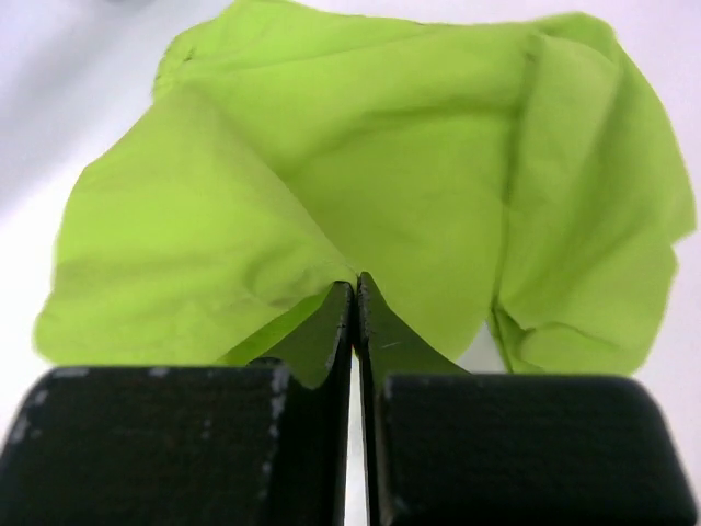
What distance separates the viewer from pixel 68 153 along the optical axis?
41.4cm

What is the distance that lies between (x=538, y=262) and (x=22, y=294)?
40.4 centimetres

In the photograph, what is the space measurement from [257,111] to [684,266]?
337mm

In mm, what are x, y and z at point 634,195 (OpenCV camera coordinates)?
(161, -32, 247)

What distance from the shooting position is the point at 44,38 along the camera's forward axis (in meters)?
0.477

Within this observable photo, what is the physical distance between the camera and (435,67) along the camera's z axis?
10.65 inches

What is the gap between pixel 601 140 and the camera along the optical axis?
0.259m

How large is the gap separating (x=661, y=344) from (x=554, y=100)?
196 millimetres

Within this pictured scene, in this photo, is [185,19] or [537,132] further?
[185,19]

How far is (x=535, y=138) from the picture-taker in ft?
0.867

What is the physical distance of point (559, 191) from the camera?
0.852ft

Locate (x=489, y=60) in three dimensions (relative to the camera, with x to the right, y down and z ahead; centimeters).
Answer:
(8.3, -11.9, 26.9)

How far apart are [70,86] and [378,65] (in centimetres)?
36.8

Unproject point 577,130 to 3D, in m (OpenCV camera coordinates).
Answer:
(0.133, -0.072, 0.258)

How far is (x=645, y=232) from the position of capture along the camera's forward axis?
0.785ft

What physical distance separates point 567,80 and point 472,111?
0.191ft

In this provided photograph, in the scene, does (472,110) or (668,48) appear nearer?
(472,110)

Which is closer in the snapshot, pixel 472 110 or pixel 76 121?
pixel 472 110

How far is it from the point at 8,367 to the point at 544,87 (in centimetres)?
43.9

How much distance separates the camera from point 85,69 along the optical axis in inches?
18.10

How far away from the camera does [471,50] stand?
270mm
